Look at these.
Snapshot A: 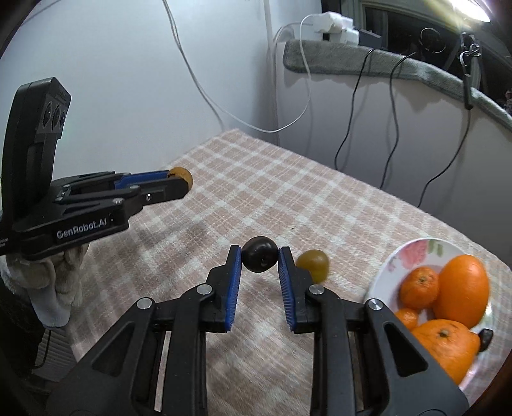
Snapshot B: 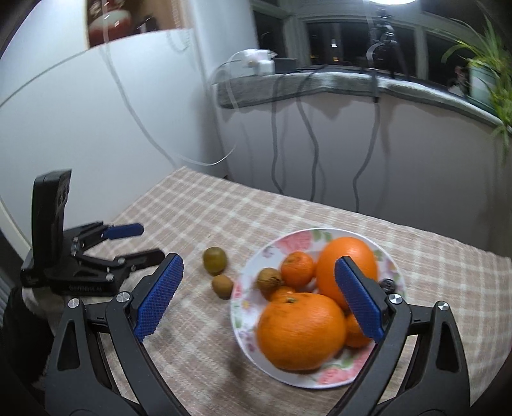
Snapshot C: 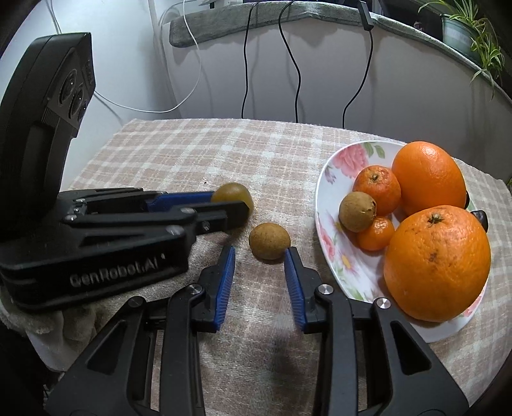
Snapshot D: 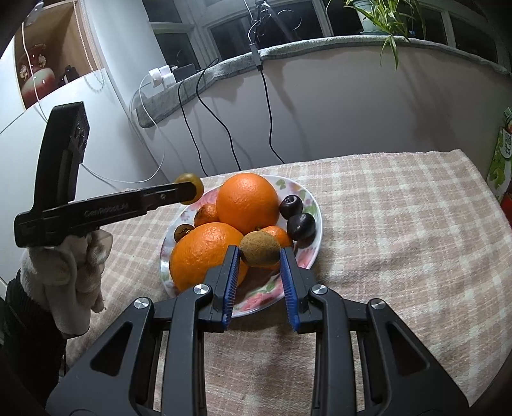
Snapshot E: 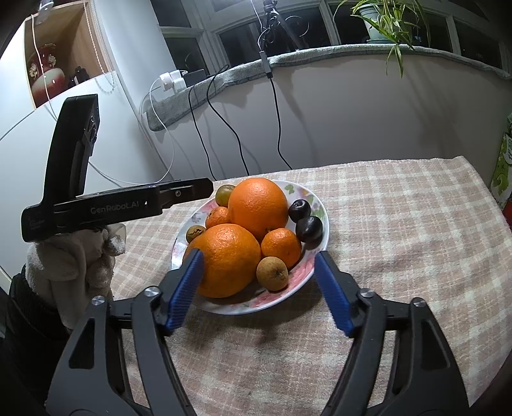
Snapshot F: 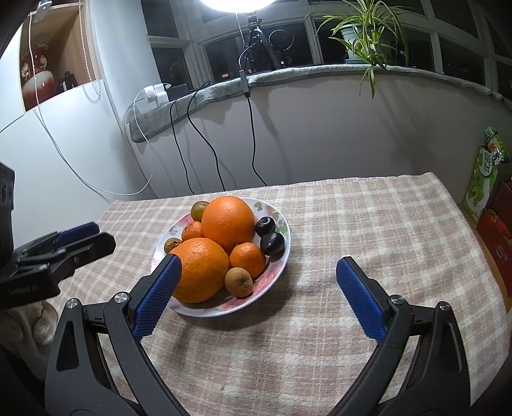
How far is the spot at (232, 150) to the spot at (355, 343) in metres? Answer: 0.504
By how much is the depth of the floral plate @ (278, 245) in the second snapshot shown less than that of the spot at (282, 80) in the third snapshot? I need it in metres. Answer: 0.139
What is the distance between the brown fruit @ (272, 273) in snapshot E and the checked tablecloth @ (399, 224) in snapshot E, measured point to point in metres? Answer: 0.156
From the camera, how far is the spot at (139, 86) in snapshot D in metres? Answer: 0.518
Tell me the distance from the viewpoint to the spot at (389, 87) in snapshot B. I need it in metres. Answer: 0.258
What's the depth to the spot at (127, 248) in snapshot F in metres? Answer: 0.307
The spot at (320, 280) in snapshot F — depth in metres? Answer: 0.187
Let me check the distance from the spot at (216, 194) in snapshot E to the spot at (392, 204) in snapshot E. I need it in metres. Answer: 0.224
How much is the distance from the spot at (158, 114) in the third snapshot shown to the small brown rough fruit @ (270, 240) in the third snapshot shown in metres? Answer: 0.462
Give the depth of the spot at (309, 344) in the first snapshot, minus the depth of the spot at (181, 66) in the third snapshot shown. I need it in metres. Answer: -0.246
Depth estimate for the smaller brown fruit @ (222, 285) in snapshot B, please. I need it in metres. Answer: 0.207
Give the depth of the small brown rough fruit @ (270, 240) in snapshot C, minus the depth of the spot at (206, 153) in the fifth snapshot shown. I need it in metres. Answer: -0.449
